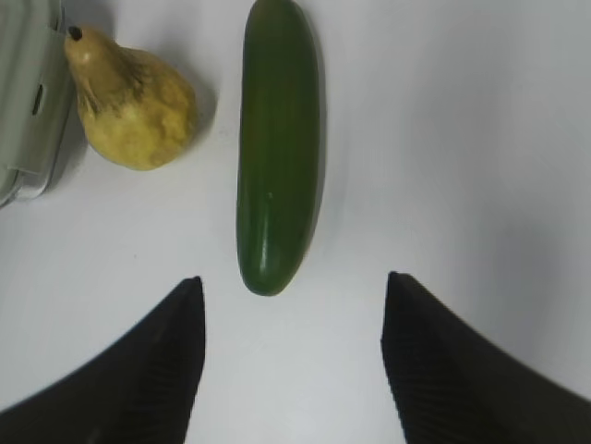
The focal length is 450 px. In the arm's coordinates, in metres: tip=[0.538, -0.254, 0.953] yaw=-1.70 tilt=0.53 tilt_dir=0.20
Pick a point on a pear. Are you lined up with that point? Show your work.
Pear: at (129, 111)
Going straight down, the gripper lands at: (336, 263)
Offset right in the image ≈ -0.106 m
Offset up in the image ≈ 0.085 m
Image right, in the arm's axes = (cos(yaw), sin(yaw)) = (cos(-1.70), sin(-1.70)) = (-0.129, -0.992)
Image up, in the arm's axes = (-sin(yaw), cos(yaw)) = (0.992, -0.129)
Move = offset right × image right + offset up × image up = -0.106 × (-0.129, -0.992) + 0.085 × (0.992, -0.129) = (0.098, 0.094) m
New position = tip + move = (0.538, -0.254) + (0.098, 0.094) = (0.636, -0.160) m
Length of the move = √(0.098² + 0.094²) = 0.136 m
Lined up (within 0.02 m)? 0.136 ≥ 0.02, so no
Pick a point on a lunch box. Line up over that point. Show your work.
Lunch box: at (23, 101)
Going straight down, the gripper lands at: (336, 263)
Offset right in the image ≈ -0.172 m
Offset up in the image ≈ 0.095 m
Image right, in the arm's axes = (cos(yaw), sin(yaw)) = (cos(-1.70), sin(-1.70)) = (-0.129, -0.992)
Image up, in the arm's axes = (-sin(yaw), cos(yaw)) = (0.992, -0.129)
Move = offset right × image right + offset up × image up = -0.172 × (-0.129, -0.992) + 0.095 × (0.992, -0.129) = (0.116, 0.158) m
New position = tip + move = (0.538, -0.254) + (0.116, 0.158) = (0.654, -0.096) m
Length of the move = √(0.116² + 0.158²) = 0.196 m
Lined up before moving (within 0.02 m)? 0.196 ≥ 0.02, so no
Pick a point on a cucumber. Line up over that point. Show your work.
Cucumber: at (275, 149)
Going straight down, the gripper lands at: (336, 263)
Offset right in the image ≈ -0.031 m
Offset up in the image ≈ 0.066 m
Image right, in the arm's axes = (cos(yaw), sin(yaw)) = (cos(-1.70), sin(-1.70)) = (-0.129, -0.992)
Image up, in the arm's axes = (-sin(yaw), cos(yaw)) = (0.992, -0.129)
Move = offset right × image right + offset up × image up = -0.031 × (-0.129, -0.992) + 0.066 × (0.992, -0.129) = (0.069, 0.022) m
New position = tip + move = (0.538, -0.254) + (0.069, 0.022) = (0.607, -0.232) m
Length of the move = √(0.069² + 0.022²) = 0.072 m
Lined up before moving (within 0.02 m)? 0.072 ≥ 0.02, so no
